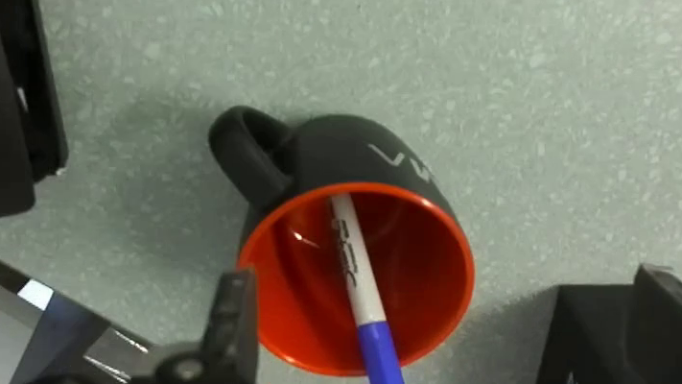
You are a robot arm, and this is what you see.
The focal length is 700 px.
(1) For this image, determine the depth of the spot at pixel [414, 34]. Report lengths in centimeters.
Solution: Approximately 30.6 centimeters.
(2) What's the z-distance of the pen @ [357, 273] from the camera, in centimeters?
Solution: 28.4 centimeters.
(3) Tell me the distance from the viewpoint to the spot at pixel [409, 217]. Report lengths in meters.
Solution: The depth is 0.326 meters.
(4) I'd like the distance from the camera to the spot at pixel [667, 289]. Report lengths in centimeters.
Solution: Around 14.7 centimeters.
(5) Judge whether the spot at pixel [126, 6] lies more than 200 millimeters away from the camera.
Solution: yes
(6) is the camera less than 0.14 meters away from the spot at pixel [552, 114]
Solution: no
